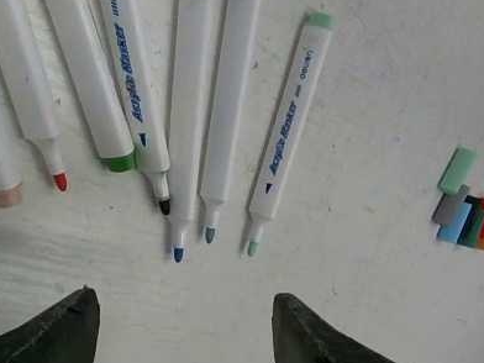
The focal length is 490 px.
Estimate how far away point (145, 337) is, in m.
0.219
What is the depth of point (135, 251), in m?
0.201
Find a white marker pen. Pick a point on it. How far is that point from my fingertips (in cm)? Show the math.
Where the fingertips would meet: pixel (183, 302), depth ≈ 14.9 cm
White marker pen: pixel (142, 112), depth ≈ 17.2 cm
Forward = object depth - fingertip depth = 17.2 - 14.9 = 2.3 cm
Right of the fingertips ≈ -1.5 cm
Down from the fingertips ≈ -6.5 cm
Total distance = √(forward² + right² + down²) = √(2.3² + (-1.5)² + (-6.5)²) = 7.1 cm
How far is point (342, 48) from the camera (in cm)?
23.4
